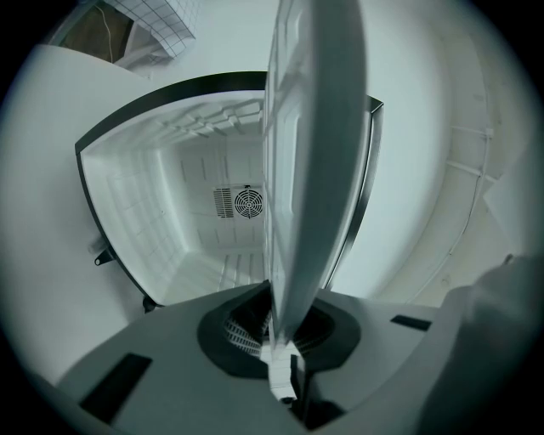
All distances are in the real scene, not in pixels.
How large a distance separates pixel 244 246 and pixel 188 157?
31.2 cm

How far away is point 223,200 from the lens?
34.6 centimetres

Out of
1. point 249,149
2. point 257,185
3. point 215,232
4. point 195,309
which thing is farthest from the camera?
point 215,232

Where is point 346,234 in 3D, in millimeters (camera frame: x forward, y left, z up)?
(184, -118, -26)

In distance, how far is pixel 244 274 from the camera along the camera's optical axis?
0.34 m

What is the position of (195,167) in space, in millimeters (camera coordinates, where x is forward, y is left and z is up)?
(301, 200, 134)

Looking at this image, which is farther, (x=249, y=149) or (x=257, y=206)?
(x=257, y=206)

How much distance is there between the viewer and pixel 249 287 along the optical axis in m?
0.09

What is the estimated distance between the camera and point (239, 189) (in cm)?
33.4

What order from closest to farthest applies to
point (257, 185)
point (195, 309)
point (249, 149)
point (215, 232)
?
point (195, 309)
point (249, 149)
point (257, 185)
point (215, 232)

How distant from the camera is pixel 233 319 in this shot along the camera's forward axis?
0.206 feet

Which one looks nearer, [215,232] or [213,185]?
[213,185]

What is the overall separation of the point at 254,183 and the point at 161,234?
31.1 centimetres

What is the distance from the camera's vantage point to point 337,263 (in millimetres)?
213

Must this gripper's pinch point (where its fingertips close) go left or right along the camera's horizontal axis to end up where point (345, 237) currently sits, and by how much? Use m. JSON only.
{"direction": "right", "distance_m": 0.110}

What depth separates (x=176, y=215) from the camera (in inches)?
14.00

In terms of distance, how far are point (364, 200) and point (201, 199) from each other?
14.96 inches

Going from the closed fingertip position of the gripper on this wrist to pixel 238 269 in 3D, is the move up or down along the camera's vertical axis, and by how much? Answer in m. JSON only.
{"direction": "down", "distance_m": 0.098}

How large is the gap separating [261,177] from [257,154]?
6.0 cm

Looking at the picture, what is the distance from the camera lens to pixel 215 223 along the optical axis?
1.231 feet

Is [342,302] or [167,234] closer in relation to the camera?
[342,302]

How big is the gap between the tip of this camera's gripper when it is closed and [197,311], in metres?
0.07

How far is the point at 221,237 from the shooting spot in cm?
39.6

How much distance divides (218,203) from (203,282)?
0.748 ft

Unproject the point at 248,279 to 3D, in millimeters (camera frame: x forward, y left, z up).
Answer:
(327, 61, -168)

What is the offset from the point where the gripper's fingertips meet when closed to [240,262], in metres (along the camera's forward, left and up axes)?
(0.267, 0.103, -0.085)
